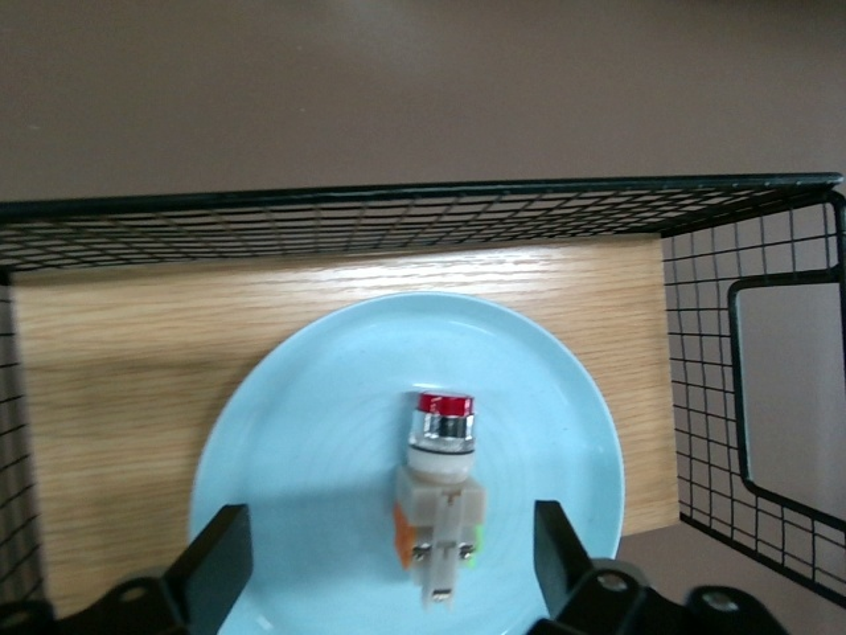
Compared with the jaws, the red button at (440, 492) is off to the right.
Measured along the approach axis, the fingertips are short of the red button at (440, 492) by 3.9cm.
